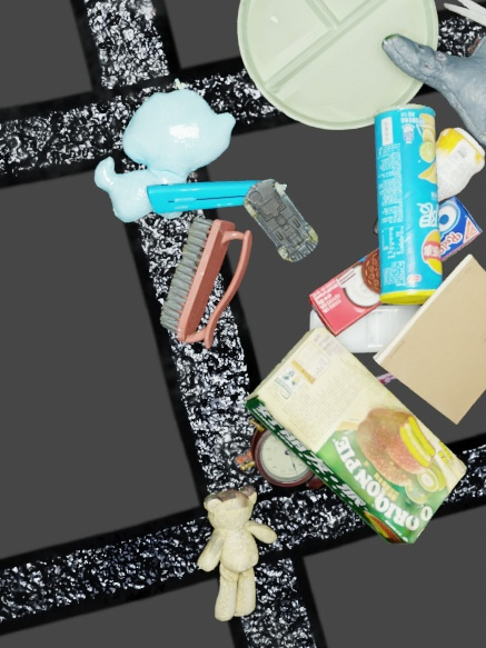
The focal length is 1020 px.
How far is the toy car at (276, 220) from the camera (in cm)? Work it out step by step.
Edges: (255, 182), (309, 255)
Actual size across the line of sight ≈ 10.4 cm
Size in the image = √((309 − 255)² + (255 − 182)²) = 91 px
Depth = focal length × actual size ÷ size in the image = 1020 × 10.4 ÷ 91 = 116.6 cm
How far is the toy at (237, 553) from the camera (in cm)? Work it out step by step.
Edges: (243, 488), (230, 619)
Actual size across the line of sight ≈ 15.3 cm
Size in the image = √((243 − 230)² + (619 − 488)²) = 132 px
Depth = focal length × actual size ÷ size in the image = 1020 × 15.3 ÷ 132 = 118.2 cm
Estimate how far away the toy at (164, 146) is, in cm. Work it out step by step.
Edges: (114, 214), (228, 113)
Actual size across the line of sight ≈ 17.1 cm
Size in the image = √((228 − 114)² + (214 − 113)²) = 152 px
Depth = focal length × actual size ÷ size in the image = 1020 × 17.1 ÷ 152 = 114.8 cm
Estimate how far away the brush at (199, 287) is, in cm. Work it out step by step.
Edges: (228, 221), (185, 343)
Actual size across the line of sight ≈ 14.7 cm
Size in the image = √((228 − 185)² + (343 − 221)²) = 129 px
Depth = focal length × actual size ÷ size in the image = 1020 × 14.7 ÷ 129 = 116.2 cm
